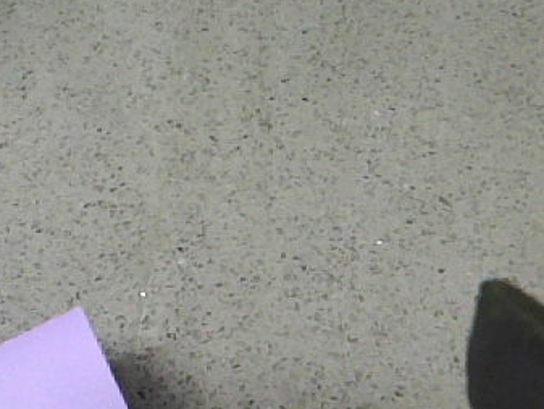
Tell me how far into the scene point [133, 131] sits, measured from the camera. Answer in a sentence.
Measured from the camera, point [133, 131] is 36.1 cm away.
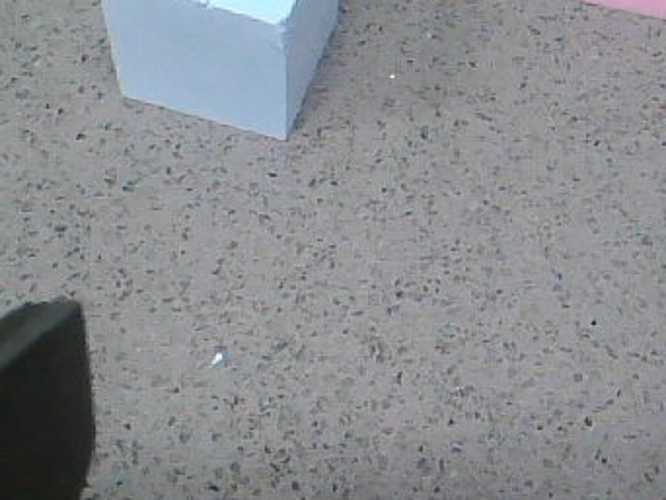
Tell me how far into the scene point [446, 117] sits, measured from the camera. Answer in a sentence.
Measured from the camera, point [446, 117] is 33.9 cm away.
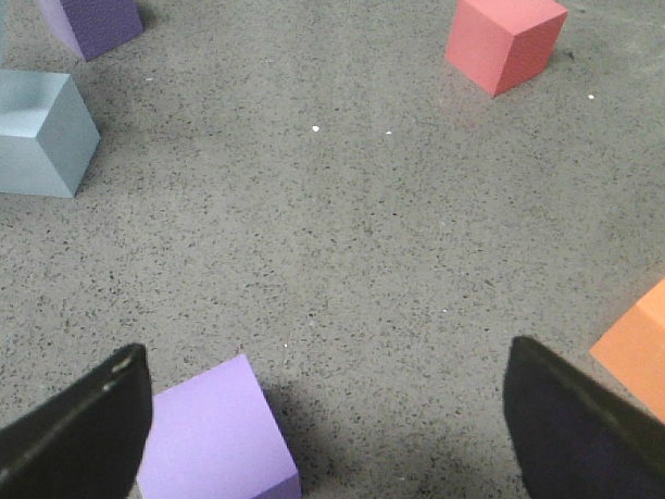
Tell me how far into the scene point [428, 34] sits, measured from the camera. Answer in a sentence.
Measured from the camera, point [428, 34] is 49.4 cm away.
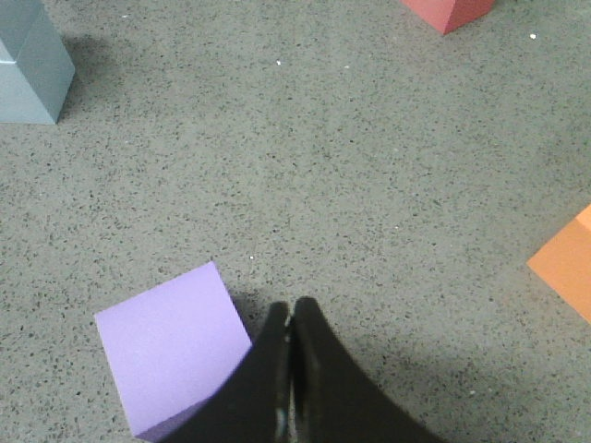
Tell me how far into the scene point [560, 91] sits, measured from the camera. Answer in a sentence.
Measured from the camera, point [560, 91] is 38.5 cm away.
